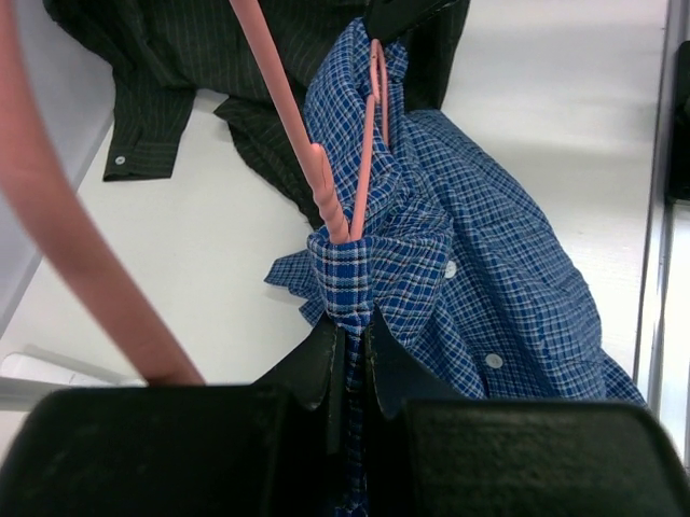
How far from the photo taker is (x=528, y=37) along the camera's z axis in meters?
0.517

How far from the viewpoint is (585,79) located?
482 mm

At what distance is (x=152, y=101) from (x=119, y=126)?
0.061 metres

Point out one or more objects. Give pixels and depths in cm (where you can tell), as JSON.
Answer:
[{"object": "black shirt", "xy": [173, 65], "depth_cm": 54.5}, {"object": "hanger", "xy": [367, 140]}]

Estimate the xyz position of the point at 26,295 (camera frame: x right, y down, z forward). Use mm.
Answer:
(-428, 48, 549)

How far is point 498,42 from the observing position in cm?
52.4

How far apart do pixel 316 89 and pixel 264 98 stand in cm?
29.2

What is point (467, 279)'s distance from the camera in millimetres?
305

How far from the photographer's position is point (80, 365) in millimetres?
494

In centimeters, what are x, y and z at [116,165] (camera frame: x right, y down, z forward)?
(-32.3, -13.0, 57.7)

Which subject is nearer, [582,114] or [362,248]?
[362,248]

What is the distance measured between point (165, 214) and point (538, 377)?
1.542 ft

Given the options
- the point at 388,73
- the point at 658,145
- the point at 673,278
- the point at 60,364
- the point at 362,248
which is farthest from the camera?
the point at 60,364

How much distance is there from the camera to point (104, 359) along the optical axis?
1.615 ft

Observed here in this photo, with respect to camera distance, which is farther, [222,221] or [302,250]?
[222,221]

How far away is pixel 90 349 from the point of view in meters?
0.500

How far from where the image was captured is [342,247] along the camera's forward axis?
123 mm

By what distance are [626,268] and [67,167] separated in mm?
722
